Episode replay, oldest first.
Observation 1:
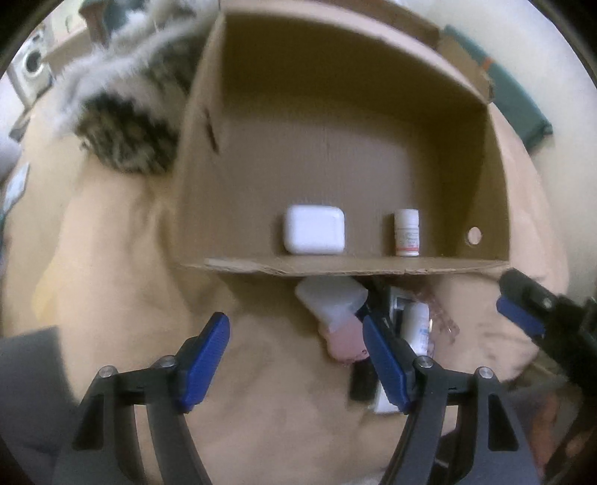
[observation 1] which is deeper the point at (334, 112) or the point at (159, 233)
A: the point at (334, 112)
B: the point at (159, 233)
A

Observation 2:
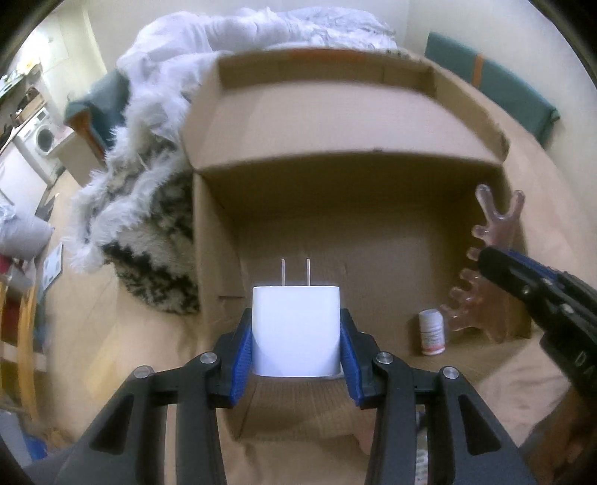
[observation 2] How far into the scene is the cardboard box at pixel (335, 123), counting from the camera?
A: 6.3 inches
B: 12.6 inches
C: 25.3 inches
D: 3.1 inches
A

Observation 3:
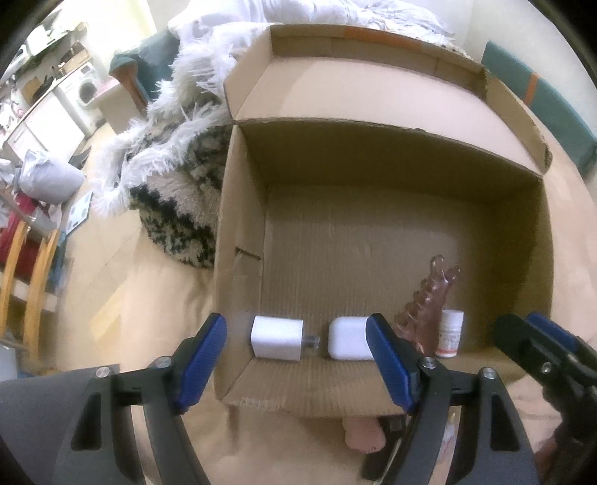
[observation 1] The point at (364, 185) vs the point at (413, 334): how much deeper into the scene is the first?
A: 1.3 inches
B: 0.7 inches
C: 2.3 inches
C

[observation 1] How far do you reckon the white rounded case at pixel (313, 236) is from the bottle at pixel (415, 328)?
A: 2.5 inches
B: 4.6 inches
B

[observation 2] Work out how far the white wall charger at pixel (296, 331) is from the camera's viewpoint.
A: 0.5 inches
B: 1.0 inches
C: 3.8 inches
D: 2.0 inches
C

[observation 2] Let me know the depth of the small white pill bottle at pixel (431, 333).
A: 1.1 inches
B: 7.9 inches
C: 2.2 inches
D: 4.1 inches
B

